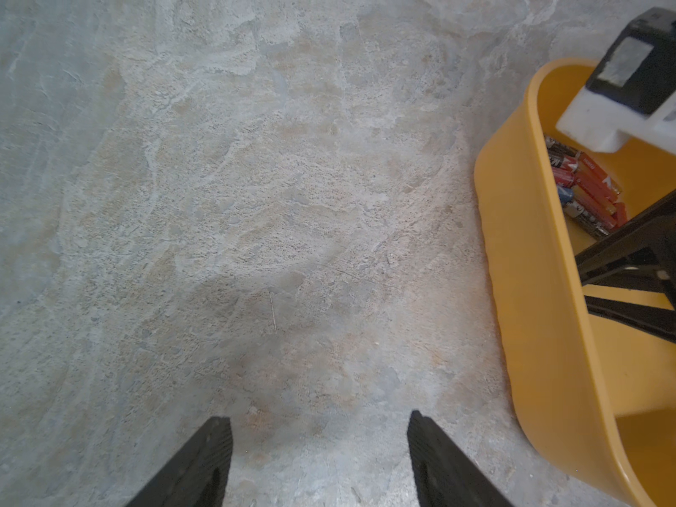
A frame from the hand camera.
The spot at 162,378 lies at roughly 14 centimetres from the camera.
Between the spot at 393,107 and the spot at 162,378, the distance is 23 centimetres.
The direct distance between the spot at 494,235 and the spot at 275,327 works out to 15 centimetres.
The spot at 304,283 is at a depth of 17 centimetres.
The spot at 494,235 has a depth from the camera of 20 centimetres.
